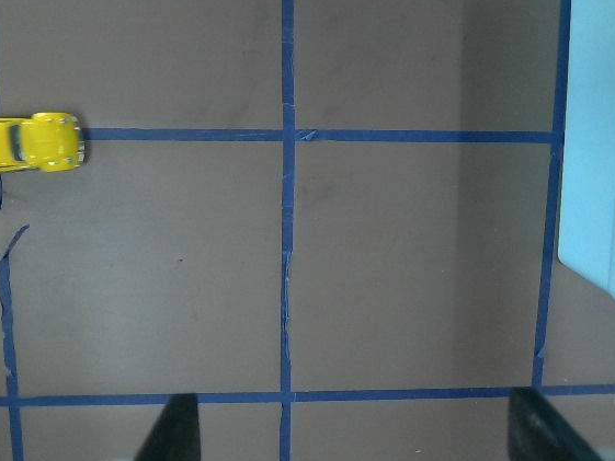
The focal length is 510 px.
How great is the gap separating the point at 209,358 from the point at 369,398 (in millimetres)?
154

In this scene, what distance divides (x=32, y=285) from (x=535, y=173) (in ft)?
1.494

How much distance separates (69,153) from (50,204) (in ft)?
0.175

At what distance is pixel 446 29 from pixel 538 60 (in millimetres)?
86

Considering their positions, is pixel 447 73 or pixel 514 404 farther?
pixel 447 73

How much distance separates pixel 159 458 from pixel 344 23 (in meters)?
0.385

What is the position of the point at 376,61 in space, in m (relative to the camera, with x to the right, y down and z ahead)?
(0.058, -0.143, 0.428)

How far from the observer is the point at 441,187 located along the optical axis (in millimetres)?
451

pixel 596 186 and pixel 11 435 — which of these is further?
pixel 11 435

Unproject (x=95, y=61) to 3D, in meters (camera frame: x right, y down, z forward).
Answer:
(-0.174, -0.139, 0.417)

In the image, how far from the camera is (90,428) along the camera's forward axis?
0.477 m

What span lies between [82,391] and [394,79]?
1.293ft

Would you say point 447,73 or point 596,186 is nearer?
point 596,186

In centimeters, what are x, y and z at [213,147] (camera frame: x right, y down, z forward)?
(-8.0, -7.1, 43.5)

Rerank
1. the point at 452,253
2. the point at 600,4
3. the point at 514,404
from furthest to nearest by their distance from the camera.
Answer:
1. the point at 452,253
2. the point at 600,4
3. the point at 514,404

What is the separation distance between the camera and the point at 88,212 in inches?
17.34

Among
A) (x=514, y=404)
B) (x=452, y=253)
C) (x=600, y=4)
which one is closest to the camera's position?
(x=514, y=404)

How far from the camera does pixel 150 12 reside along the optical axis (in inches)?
16.21

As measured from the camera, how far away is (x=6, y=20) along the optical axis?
1.338 feet

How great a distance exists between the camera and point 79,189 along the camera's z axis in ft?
1.432

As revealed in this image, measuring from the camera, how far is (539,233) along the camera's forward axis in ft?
1.519

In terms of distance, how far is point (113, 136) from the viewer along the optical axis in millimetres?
429

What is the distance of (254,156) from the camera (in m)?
0.437
